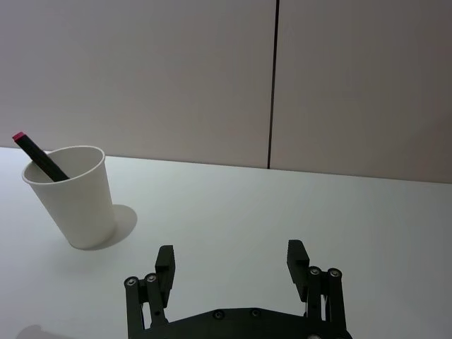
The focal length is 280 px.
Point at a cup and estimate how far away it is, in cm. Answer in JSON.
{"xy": [71, 197], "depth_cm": 30.7}
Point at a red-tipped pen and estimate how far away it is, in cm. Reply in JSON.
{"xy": [39, 159], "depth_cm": 32.5}
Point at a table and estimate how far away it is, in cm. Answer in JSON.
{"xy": [282, 212], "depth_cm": 41.5}
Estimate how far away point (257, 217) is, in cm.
40.6
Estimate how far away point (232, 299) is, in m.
0.301
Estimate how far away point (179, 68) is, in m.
0.445
